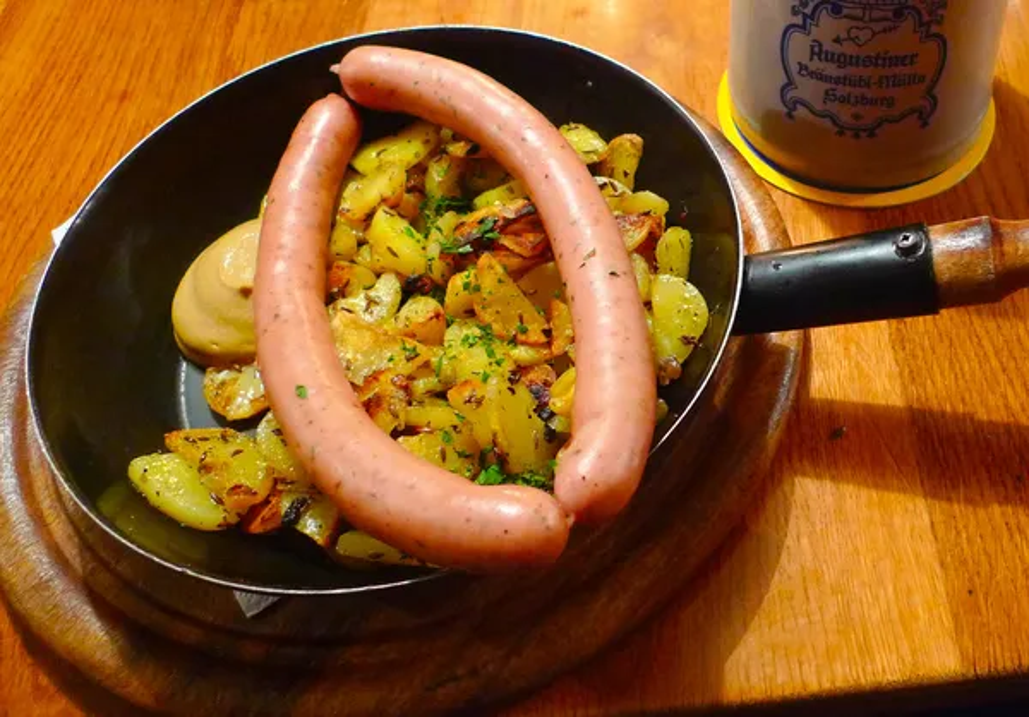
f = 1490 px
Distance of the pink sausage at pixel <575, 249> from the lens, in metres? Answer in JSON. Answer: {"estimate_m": 0.453}
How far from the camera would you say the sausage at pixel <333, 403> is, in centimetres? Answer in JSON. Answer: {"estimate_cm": 43.0}
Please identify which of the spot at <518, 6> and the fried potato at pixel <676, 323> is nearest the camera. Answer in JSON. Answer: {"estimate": "fried potato at pixel <676, 323>"}
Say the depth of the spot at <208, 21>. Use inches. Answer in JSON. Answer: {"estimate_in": 25.9}
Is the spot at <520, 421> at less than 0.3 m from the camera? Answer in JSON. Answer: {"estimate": false}
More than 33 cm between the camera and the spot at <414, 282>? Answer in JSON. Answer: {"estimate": true}
